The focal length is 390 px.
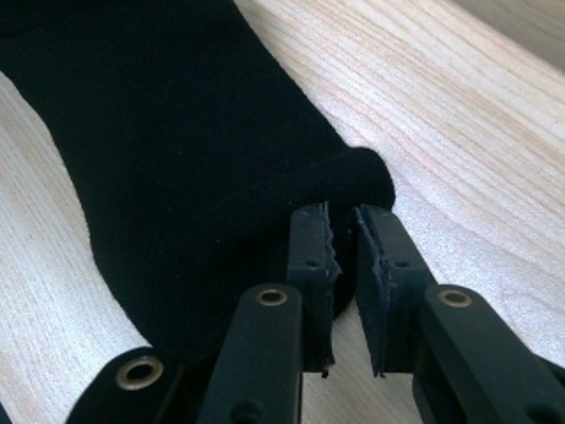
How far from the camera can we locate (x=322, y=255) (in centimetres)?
7.5

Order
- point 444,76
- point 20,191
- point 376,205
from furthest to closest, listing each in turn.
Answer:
point 20,191
point 444,76
point 376,205

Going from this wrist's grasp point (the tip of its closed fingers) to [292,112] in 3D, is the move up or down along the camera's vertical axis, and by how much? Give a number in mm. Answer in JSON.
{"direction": "up", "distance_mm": 36}

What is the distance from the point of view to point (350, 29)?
0.450 ft

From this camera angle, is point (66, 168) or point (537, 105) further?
point (66, 168)

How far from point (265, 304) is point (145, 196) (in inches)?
2.46

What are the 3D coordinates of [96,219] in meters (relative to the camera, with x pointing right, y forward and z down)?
(-0.054, 0.115, 0.002)

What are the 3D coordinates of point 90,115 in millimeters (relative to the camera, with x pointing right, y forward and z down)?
(-64, 133, -32)

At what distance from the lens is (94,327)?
0.129 metres

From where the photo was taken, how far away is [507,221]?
0.358ft

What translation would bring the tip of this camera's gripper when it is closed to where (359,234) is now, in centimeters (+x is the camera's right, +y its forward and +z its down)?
(0.2, -2.2, -0.1)

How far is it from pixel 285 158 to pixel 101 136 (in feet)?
0.210

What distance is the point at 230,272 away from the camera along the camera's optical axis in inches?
3.78

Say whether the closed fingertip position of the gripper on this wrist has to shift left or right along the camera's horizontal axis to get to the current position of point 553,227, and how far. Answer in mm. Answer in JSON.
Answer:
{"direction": "right", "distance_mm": 62}

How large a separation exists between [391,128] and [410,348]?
77mm

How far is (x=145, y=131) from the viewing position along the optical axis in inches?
4.85

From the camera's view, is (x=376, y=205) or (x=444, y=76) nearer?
(x=376, y=205)

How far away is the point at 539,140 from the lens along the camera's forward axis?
4.44 inches

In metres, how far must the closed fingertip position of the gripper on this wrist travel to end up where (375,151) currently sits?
0.032

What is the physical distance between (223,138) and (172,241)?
0.114 ft

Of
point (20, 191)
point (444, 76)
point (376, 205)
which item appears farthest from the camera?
point (20, 191)

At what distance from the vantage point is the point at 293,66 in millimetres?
138

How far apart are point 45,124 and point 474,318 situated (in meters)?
0.155

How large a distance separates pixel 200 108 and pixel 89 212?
4.6cm

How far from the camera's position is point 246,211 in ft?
0.320

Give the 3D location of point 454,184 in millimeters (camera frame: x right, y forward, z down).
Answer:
(53, 115, -8)
